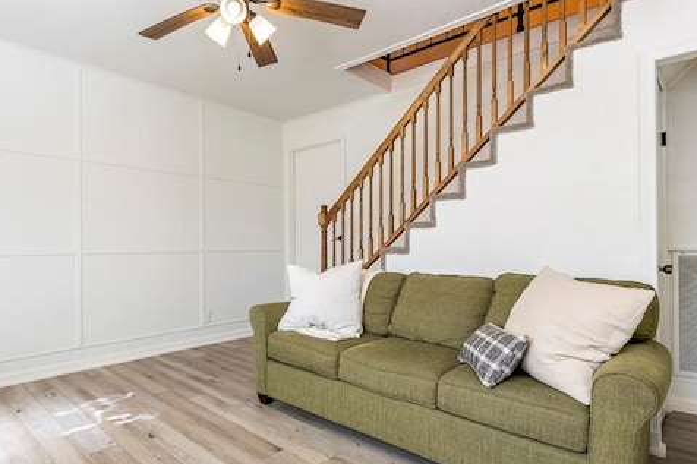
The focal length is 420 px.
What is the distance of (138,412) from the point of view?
2.52 metres

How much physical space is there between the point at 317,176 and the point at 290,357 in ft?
9.95

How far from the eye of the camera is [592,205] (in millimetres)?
2515

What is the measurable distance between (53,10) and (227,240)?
2.58 m

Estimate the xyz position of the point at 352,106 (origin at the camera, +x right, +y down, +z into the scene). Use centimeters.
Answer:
(2, -141, 477)

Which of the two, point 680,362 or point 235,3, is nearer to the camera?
point 235,3

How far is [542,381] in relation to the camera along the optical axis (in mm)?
1773

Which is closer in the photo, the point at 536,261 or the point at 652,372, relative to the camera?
the point at 652,372

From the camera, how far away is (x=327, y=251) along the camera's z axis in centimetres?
448

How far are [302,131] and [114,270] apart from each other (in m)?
2.68

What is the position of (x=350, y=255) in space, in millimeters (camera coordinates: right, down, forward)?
(5, 241, 4242)

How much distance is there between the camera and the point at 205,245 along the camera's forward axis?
4.39 meters

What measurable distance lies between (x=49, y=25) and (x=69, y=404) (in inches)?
103

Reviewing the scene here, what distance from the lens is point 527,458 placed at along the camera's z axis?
5.44 ft

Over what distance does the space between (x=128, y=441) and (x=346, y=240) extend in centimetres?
293

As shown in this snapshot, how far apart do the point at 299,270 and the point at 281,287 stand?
8.10 feet

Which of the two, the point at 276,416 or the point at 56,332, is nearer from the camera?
the point at 276,416

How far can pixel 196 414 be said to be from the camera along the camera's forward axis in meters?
2.49

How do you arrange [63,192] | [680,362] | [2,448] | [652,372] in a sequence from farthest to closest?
[63,192] → [680,362] → [2,448] → [652,372]

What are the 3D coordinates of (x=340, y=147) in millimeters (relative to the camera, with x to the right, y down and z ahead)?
(-114, -983, 4909)

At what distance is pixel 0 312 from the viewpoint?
295 centimetres

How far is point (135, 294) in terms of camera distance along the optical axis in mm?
3774

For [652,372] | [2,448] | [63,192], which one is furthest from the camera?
[63,192]
